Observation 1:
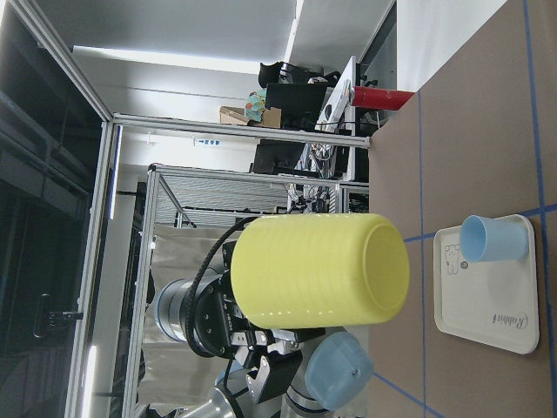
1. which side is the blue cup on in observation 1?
Right.
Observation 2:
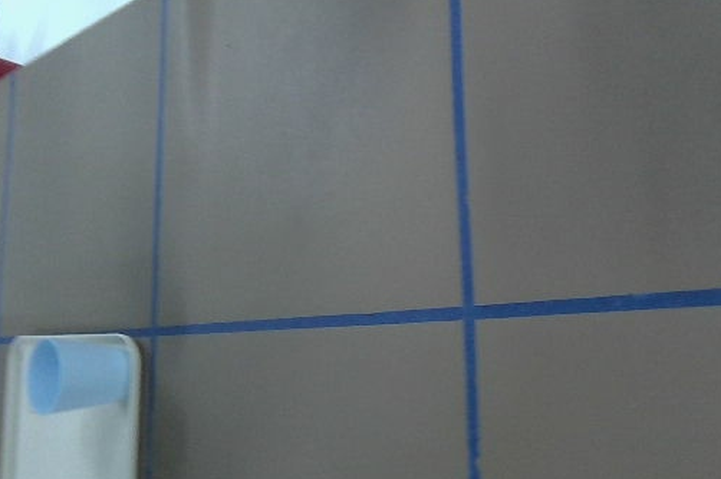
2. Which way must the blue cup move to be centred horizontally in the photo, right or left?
Right.
